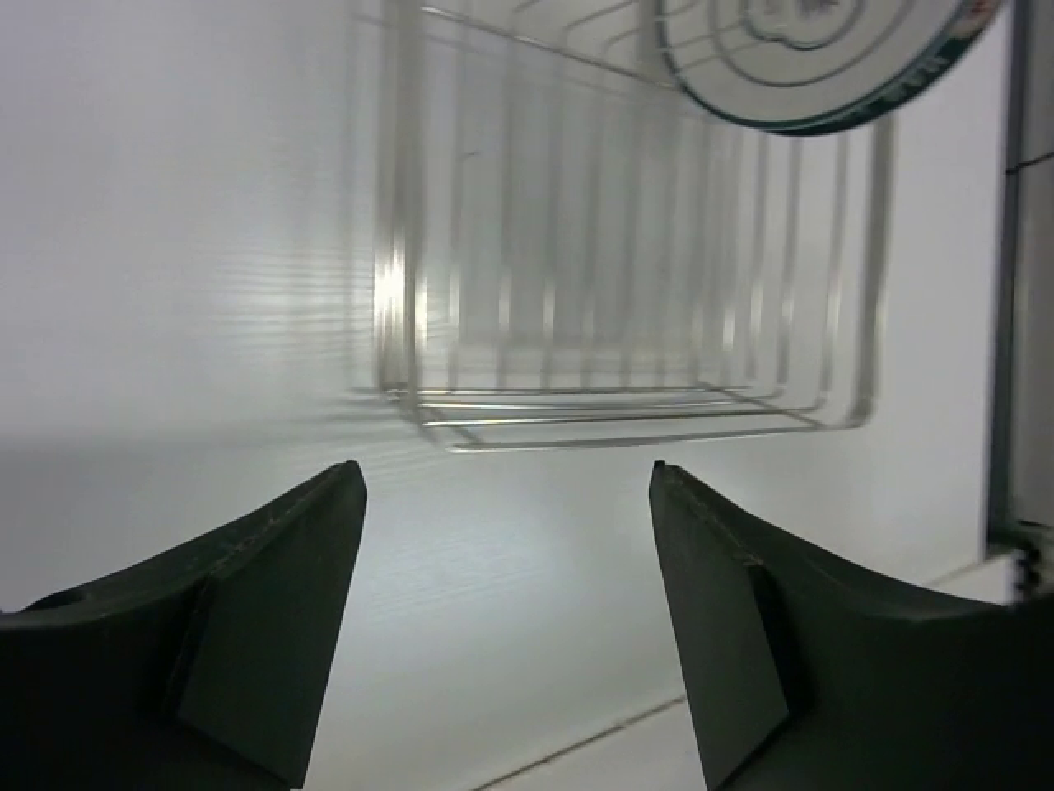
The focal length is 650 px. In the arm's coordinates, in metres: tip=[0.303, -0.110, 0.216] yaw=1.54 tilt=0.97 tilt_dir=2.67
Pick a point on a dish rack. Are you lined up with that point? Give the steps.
Dish rack: pixel (626, 264)
Going straight down, the gripper lands at: (303, 424)
Error right in the picture ≈ 0.207 m
Error up in the picture ≈ 0.097 m
Picture right, in the arm's axes = (cos(yaw), sin(yaw)) = (cos(1.54), sin(1.54)) = (0.031, 1.000)
Picture up, in the arm's axes = (-sin(yaw), cos(yaw)) = (-1.000, 0.031)
Move = error right × picture right + error up × picture up = 0.207 × (0.031, 1.000) + 0.097 × (-1.000, 0.031) = (-0.091, 0.210) m
Goal = tip + move = (0.303, -0.110) + (-0.091, 0.210) = (0.212, 0.100) m
Length of the move = √((-0.091)² + 0.210²) = 0.229 m
Lined up (within 0.02 m)? 0.229 ≥ 0.02, so no
